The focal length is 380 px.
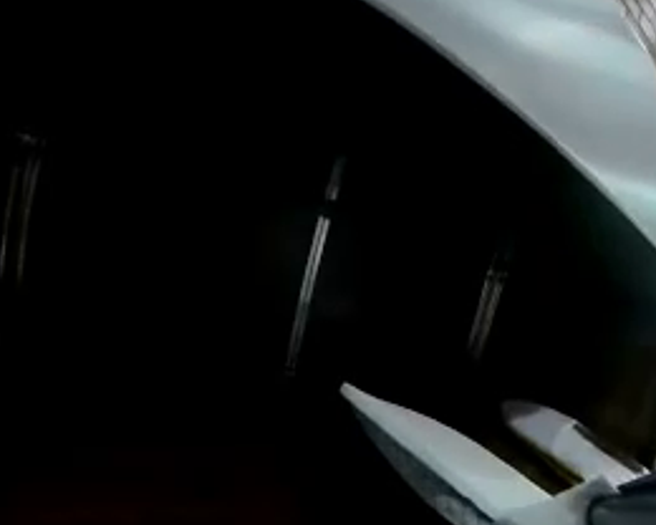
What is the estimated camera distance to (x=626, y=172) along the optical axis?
14.8 centimetres

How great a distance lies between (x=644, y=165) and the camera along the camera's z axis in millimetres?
153

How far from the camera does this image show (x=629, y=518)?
4.01 inches

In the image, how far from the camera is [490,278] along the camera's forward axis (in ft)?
2.228

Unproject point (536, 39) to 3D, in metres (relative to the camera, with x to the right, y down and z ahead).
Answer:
(0.062, -0.081, 0.116)

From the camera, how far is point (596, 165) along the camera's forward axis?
0.139 meters

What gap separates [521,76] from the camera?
0.384ft

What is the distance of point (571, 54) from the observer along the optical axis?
4.85 inches

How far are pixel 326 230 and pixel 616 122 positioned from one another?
437 millimetres

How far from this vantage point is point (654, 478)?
0.119m

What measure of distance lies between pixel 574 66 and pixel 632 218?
86 mm

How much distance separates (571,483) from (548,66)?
1.253 ft

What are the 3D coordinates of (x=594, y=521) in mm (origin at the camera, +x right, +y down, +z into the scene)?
(119, 119, 119)

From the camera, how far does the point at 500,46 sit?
0.368ft

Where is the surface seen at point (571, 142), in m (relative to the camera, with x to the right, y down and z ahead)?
(0.089, -0.053, 0.131)
